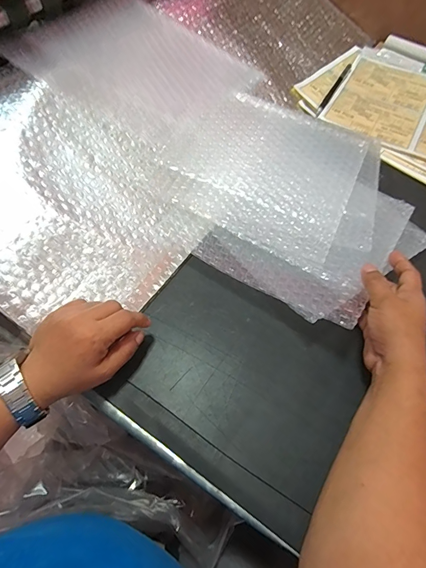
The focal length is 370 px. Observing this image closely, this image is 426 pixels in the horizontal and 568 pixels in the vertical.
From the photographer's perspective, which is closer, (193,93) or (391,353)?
(391,353)

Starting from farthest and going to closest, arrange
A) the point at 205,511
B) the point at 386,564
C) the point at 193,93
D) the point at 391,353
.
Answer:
the point at 193,93, the point at 205,511, the point at 391,353, the point at 386,564

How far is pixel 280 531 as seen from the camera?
313 millimetres

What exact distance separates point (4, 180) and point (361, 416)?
17.06 inches

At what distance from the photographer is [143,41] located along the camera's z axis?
0.52m

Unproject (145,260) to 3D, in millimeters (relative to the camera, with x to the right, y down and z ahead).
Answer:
(-79, -27, 437)

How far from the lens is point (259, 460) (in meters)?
0.34

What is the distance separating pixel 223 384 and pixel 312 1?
2.444 ft

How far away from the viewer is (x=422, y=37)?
68.8cm

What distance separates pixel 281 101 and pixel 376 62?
233 mm

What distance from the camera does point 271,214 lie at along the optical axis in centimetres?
45.1

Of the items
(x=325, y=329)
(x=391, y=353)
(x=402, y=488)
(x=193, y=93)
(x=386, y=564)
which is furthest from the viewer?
(x=193, y=93)

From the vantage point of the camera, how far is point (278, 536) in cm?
31.2

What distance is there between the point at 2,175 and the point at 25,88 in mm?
128

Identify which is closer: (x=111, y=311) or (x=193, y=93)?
(x=111, y=311)

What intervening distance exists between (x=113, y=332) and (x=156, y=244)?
14.3 centimetres

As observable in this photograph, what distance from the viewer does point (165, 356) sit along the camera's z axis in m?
0.40

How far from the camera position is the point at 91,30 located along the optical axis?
49.8 centimetres

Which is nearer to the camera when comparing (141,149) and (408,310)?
(408,310)

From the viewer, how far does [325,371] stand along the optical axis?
392 millimetres

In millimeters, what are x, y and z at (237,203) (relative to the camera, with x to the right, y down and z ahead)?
(30, -99, 457)

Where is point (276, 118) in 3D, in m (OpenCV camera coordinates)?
(0.089, -0.234, 0.527)

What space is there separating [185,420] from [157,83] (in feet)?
1.46
